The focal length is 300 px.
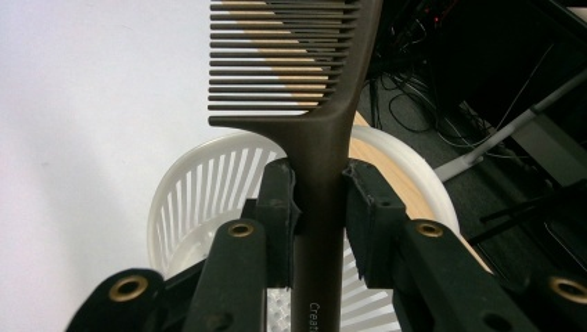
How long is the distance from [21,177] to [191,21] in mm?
246

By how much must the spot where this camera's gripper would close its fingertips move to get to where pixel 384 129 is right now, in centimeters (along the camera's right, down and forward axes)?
(41.9, -17.7, 130.1)

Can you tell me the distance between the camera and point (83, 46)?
28.0cm

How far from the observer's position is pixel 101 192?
0.689 feet

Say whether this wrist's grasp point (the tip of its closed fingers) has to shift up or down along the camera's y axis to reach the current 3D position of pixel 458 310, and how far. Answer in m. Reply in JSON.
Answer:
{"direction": "down", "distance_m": 0.016}

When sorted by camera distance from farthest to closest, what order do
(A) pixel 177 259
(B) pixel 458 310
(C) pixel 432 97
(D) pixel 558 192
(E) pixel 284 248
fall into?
(C) pixel 432 97 > (D) pixel 558 192 > (A) pixel 177 259 > (E) pixel 284 248 > (B) pixel 458 310

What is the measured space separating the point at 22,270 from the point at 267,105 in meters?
0.189

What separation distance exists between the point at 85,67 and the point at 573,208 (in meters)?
1.092

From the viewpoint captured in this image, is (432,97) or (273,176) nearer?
(273,176)

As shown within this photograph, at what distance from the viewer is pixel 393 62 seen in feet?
5.354

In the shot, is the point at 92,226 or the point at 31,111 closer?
the point at 92,226

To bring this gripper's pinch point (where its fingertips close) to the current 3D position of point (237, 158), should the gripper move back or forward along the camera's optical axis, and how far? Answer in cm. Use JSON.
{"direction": "forward", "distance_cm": 5.7}

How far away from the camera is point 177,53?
0.317 meters

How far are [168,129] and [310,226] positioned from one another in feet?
0.688

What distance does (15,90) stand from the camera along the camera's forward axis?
0.763 feet

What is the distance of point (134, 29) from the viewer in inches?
12.42

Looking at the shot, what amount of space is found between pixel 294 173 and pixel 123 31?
31.7cm

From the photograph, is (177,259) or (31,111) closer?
(177,259)

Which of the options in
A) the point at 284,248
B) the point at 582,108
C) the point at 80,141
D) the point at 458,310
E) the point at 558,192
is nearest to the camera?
the point at 458,310

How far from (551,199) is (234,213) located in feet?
3.094

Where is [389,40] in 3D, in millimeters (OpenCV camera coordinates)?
(508, -656, 1576)

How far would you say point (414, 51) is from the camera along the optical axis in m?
1.653

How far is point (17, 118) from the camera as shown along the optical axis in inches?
8.69

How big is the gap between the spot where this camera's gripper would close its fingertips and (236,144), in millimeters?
64

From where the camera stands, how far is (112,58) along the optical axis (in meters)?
0.283

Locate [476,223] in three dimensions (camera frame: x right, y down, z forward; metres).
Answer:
(0.767, 0.242, 1.247)

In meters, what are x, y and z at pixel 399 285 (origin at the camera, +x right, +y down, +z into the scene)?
(0.025, 0.028, 0.069)
